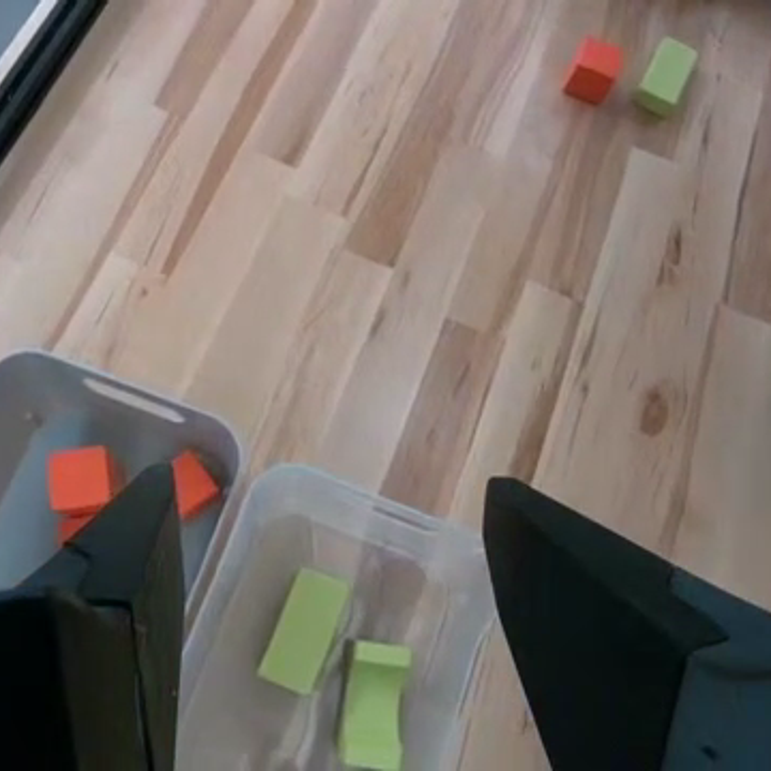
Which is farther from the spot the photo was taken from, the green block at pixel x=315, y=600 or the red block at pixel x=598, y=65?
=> red block
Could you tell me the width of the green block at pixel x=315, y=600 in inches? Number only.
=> 1.2
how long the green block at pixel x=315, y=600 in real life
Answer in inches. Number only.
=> 2.4
